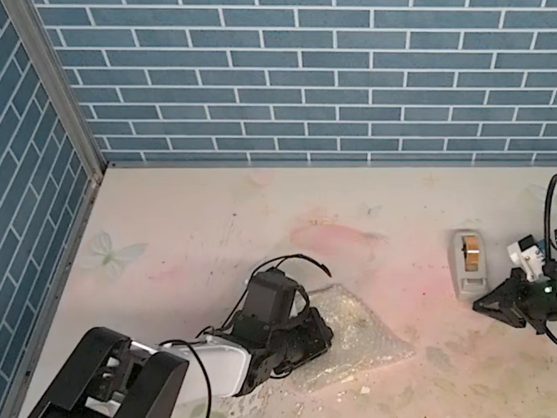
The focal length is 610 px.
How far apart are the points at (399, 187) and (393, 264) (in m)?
0.195
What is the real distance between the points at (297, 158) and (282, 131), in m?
0.083
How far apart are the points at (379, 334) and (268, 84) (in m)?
0.499
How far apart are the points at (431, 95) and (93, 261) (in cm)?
67.9
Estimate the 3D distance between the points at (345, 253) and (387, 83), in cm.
31.9
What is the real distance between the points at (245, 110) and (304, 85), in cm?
12.9
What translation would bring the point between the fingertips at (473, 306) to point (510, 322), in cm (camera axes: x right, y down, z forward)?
4.6, 1.6, -5.9
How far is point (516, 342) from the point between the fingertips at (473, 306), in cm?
9.2
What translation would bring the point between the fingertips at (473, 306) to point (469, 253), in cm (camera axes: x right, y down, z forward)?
0.2, -8.3, 5.3
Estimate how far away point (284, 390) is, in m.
0.927
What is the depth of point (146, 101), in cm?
114.5
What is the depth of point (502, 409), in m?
0.917
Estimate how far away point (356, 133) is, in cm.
121.2
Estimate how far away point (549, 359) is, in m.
0.966
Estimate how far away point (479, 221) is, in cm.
114.5
